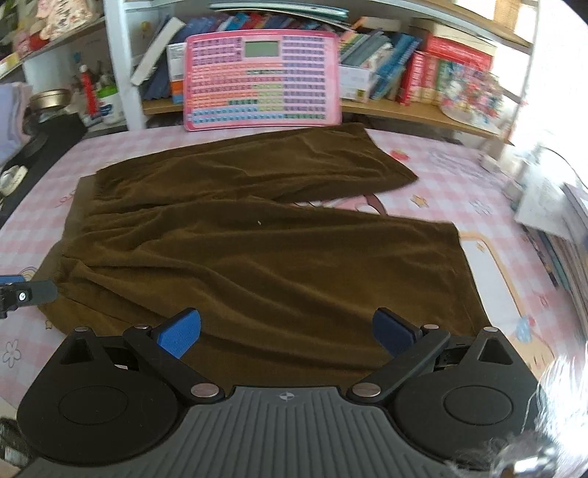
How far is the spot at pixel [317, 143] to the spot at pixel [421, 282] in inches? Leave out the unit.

11.3

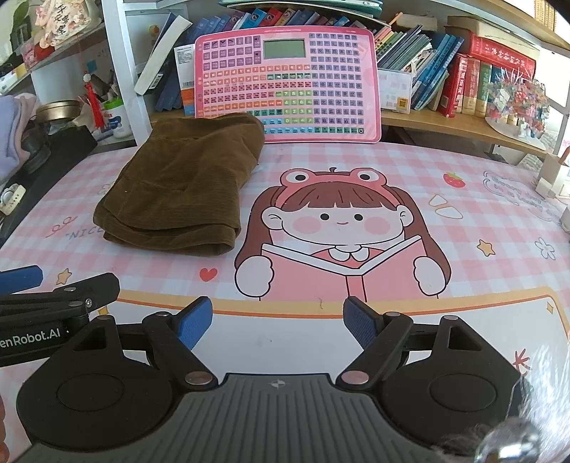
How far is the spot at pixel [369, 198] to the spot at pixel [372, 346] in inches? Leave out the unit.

10.0

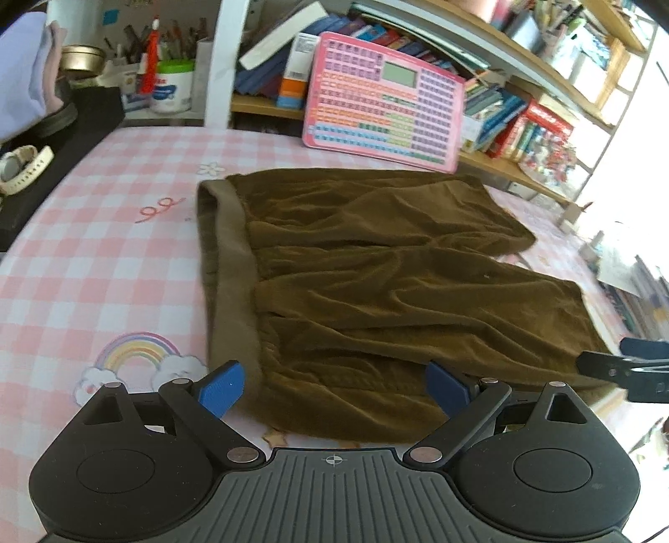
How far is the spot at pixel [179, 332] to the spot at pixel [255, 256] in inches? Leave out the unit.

3.4

